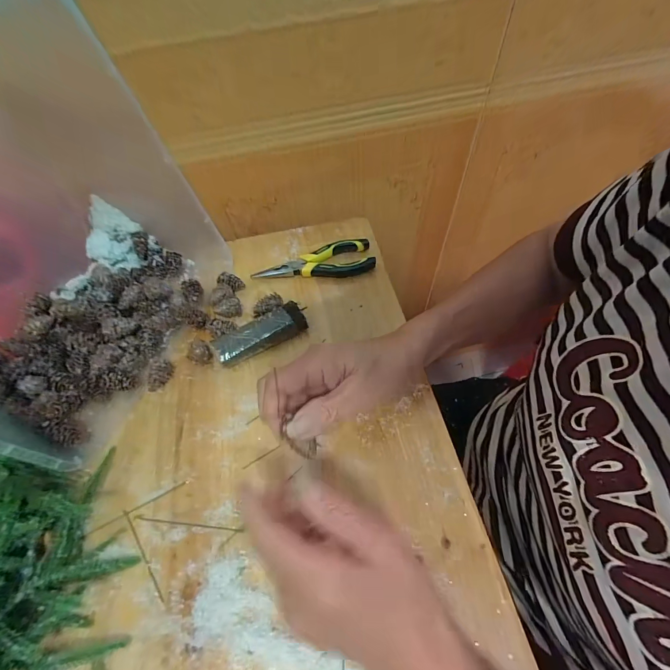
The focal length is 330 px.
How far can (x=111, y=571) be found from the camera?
277 millimetres

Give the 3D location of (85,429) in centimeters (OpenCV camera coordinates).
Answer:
(-25.5, 9.7, 33.6)

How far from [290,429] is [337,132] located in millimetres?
406

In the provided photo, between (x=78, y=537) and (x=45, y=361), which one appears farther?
(x=45, y=361)

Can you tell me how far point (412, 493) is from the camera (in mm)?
296

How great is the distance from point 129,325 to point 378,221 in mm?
435

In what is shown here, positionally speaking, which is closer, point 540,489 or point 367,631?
point 367,631

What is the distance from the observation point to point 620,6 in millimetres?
394

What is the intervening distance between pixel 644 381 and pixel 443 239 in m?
0.509

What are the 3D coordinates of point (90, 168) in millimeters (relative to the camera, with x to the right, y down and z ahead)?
(-302, -206, 407)

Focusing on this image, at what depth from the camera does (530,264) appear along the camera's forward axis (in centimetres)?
34.5

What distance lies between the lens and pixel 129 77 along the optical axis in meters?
0.349

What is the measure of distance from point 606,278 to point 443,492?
218 millimetres

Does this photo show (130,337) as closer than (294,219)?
Yes

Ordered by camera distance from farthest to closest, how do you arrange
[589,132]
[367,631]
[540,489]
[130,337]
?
[589,132], [130,337], [540,489], [367,631]

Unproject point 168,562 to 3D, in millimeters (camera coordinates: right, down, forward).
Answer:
(-141, 193, 279)

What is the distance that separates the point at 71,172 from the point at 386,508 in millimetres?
535

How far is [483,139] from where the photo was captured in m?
0.492

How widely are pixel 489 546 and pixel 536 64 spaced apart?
563mm

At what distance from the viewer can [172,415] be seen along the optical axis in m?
0.348

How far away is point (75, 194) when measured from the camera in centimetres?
43.7

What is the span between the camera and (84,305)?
1.207ft

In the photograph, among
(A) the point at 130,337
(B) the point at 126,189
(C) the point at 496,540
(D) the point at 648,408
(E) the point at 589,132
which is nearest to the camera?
(D) the point at 648,408
